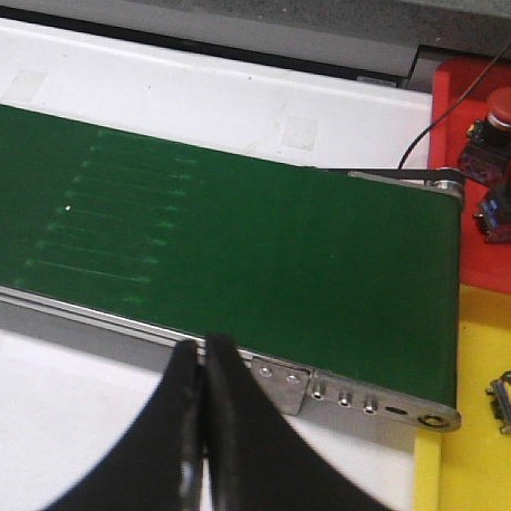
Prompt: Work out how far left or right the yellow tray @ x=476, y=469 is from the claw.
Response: Right 16cm.

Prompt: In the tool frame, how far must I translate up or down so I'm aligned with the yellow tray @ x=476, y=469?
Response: Down 18cm.

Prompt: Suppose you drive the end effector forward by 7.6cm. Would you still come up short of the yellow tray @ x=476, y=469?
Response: Yes.

